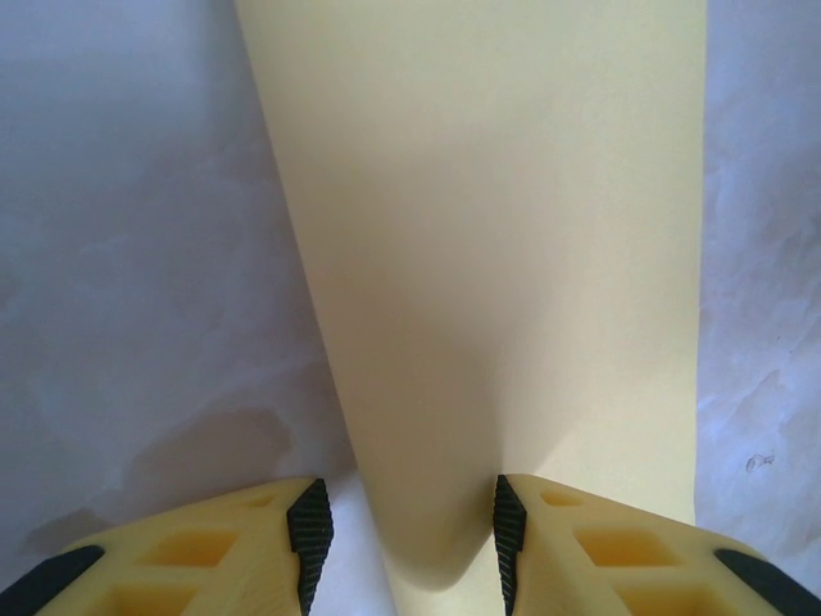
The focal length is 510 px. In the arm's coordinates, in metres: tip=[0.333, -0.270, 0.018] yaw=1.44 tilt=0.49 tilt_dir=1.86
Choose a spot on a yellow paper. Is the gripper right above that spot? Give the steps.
Yellow paper: pixel (489, 159)
Where the gripper would land: (395, 482)
Error right in the image ≈ 0.017 m
Error up in the image ≈ 0.060 m
Image right, in the arm's axes = (cos(yaw), sin(yaw)) = (cos(1.44), sin(1.44)) = (0.130, 0.991)
Image up, in the arm's axes = (-sin(yaw), cos(yaw)) = (-0.991, 0.130)
Move = error right * image right + error up * image up = 0.017 * (0.130, 0.991) + 0.060 * (-0.991, 0.130) = (-0.057, 0.025) m
Goal = tip + move = (0.333, -0.270) + (-0.057, 0.025) = (0.276, -0.245) m
Distance to move = sqrt((-0.057)^2 + 0.025^2) = 0.062 m
Lined up (within 0.02 m)? 0.062 >= 0.02, so no
